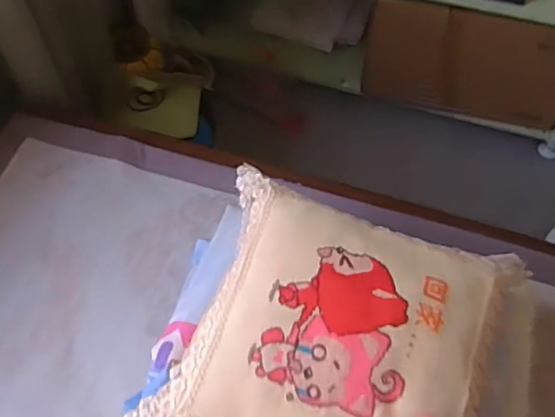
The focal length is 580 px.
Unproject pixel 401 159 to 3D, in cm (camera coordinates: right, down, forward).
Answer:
(38.1, -15.7, 181.2)

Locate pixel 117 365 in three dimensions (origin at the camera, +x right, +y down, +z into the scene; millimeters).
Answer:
(-250, 239, 912)

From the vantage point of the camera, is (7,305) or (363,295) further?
(7,305)

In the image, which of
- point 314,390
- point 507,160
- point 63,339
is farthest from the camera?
point 507,160

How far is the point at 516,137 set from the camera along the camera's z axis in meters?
1.67

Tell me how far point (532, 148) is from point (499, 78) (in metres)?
0.29

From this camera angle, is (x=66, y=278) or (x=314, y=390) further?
(x=66, y=278)

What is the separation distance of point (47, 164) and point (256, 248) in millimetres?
544

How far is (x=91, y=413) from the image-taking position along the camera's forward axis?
2.893ft

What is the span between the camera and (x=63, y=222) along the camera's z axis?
103.9 centimetres

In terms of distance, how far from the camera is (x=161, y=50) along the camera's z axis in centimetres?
163.3

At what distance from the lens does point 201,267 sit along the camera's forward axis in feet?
2.87

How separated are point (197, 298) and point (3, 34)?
65.6 centimetres

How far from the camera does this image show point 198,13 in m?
1.65

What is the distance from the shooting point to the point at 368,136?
1804 millimetres

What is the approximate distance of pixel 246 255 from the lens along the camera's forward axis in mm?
774

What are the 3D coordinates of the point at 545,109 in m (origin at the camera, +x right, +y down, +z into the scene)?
(0.699, -0.265, 1.540)

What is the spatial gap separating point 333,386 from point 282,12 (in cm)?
125.0

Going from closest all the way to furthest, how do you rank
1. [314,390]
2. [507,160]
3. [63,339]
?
[314,390] → [63,339] → [507,160]

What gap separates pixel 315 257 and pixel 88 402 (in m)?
0.43

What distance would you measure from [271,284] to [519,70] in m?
1.03

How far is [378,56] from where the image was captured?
4.988 ft
